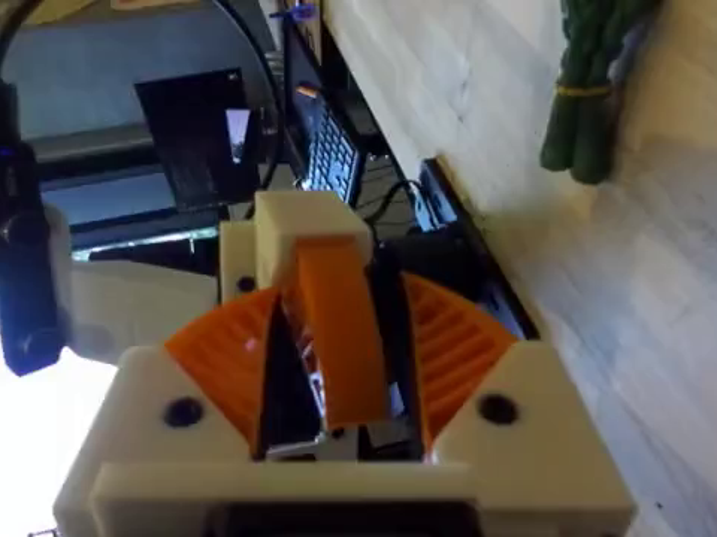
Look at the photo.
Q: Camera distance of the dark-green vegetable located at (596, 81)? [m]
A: 0.240m
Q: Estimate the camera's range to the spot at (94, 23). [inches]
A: 110.2in
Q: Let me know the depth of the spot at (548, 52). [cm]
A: 29.3cm
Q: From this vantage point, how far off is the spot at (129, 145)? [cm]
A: 332.5cm
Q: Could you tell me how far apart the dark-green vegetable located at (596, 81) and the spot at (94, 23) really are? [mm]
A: 3210mm
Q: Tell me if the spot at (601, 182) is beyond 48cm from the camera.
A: No
